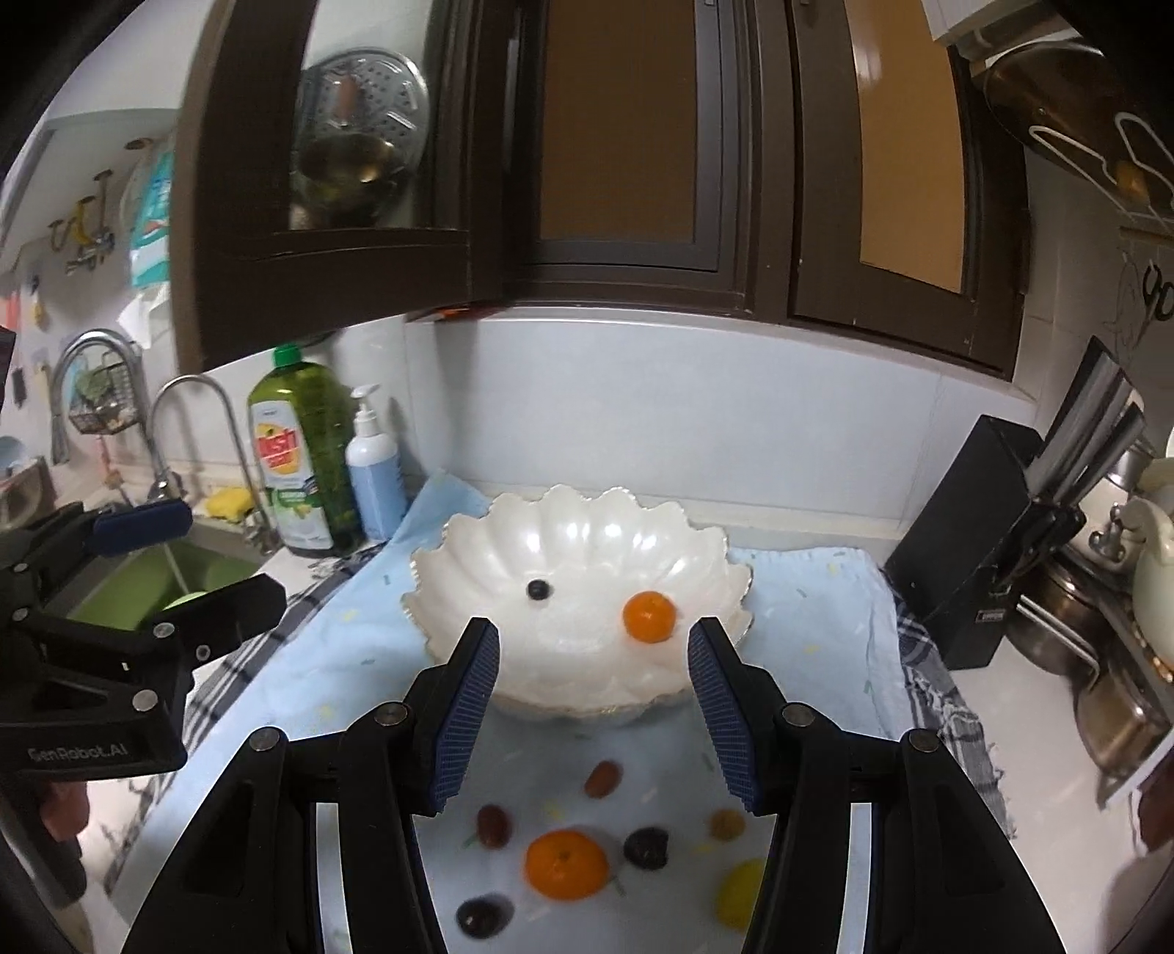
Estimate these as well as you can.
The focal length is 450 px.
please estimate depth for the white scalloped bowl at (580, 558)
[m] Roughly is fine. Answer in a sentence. The camera is separated from the white scalloped bowl at (580, 558) by 0.47 m.
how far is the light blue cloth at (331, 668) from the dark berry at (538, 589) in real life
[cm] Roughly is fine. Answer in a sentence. Going straight from the dark berry at (538, 589) to the light blue cloth at (331, 668) covers 21 cm.
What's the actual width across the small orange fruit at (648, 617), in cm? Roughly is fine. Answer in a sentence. The true width of the small orange fruit at (648, 617) is 5 cm.
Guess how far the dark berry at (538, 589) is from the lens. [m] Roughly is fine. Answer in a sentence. From the lens, the dark berry at (538, 589) is about 0.42 m away.
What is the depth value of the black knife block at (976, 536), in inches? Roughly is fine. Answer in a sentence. The black knife block at (976, 536) sits 11 in from the camera.
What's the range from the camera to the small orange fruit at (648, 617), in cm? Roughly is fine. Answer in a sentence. The small orange fruit at (648, 617) appears at a camera distance of 36 cm.
